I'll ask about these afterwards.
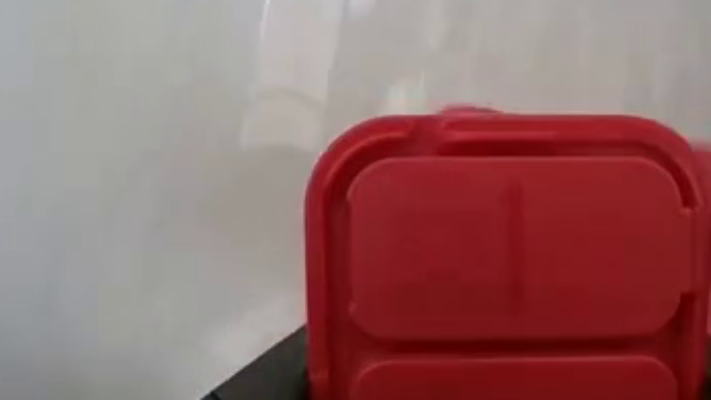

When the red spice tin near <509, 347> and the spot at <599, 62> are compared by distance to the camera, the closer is the red spice tin near <509, 347>.
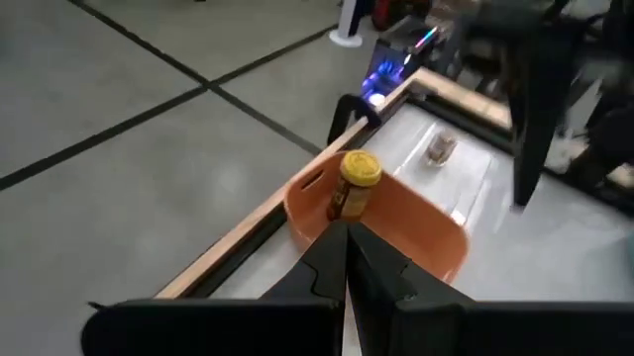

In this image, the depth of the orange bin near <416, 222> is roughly 16 inches.
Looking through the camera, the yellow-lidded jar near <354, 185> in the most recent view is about 15 inches away.
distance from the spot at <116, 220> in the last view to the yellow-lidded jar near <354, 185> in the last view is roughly 51 inches
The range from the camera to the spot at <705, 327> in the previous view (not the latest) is 3 inches.
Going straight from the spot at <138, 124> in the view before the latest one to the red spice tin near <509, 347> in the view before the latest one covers 9 inches.
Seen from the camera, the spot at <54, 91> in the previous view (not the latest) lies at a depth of 10 inches.
